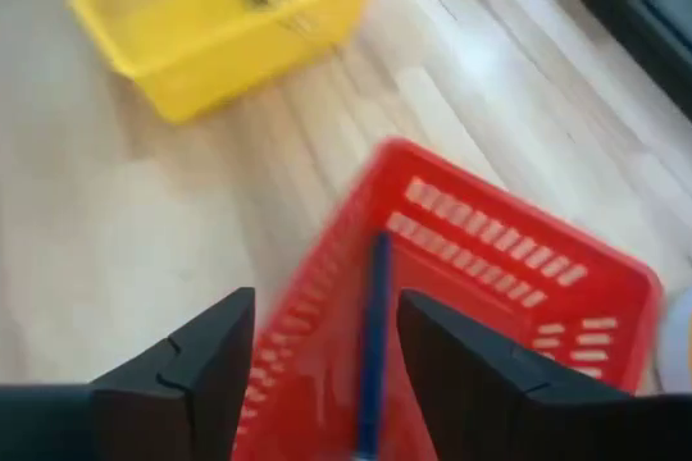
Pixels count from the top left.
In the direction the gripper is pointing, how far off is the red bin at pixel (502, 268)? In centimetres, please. 7.3
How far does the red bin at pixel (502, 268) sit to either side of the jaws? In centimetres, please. right 8.2
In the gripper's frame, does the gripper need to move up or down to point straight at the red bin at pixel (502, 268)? down
